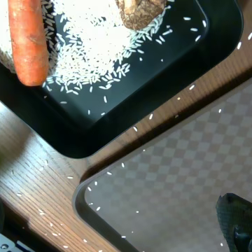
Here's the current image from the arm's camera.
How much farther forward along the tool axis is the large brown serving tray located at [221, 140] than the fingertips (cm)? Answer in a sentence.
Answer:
Projected onto the approach axis, the distance from the fingertips to the large brown serving tray located at [221, 140] comes to 15.2 cm.
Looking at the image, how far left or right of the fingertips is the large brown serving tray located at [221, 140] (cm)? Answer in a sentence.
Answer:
For the fingers to line up with the large brown serving tray located at [221, 140], the hand should shift 12.5 cm right.
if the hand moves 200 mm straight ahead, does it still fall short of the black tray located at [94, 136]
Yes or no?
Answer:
no
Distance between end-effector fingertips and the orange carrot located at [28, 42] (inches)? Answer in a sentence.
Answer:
Distance from the claw tips to the orange carrot located at [28, 42] is estimated at 5.7 in.
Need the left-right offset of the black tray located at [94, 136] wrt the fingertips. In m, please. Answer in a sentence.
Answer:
The TCP must translate sideways to align with the black tray located at [94, 136], by 0.016 m left.
